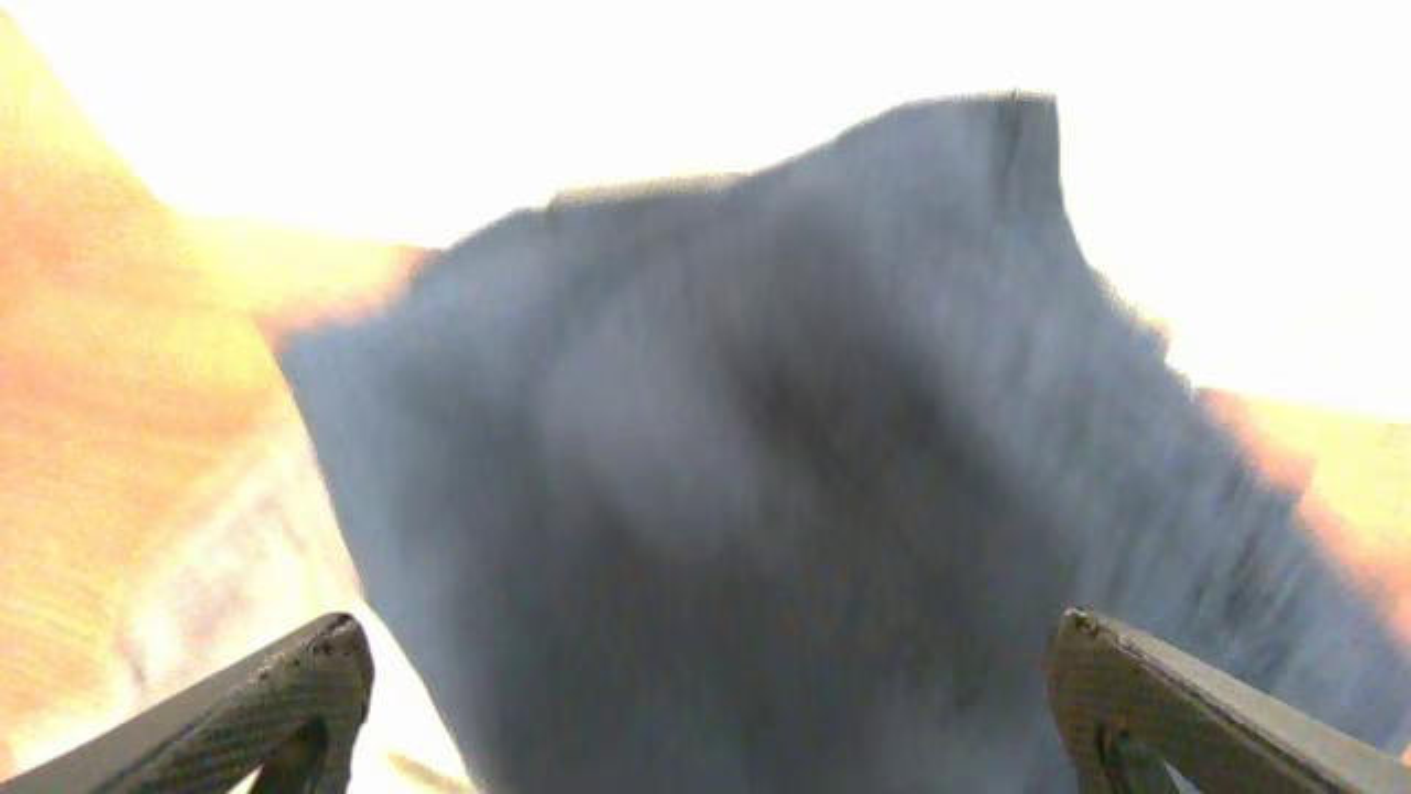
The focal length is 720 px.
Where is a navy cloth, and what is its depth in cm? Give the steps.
Pixel: (750, 442)
Edge pixels: (391, 632), (1201, 411)
Size in pixels = sqrt((1201 - 391)**2 + (632 - 411)**2) = 840 px
True size ~ 26.0 cm
Depth = focal length * true size / size in pixels = 720 * 26.0 / 840 = 22.3 cm
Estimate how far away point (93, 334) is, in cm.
34.6
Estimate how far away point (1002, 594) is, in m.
0.196
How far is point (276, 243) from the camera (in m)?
0.379
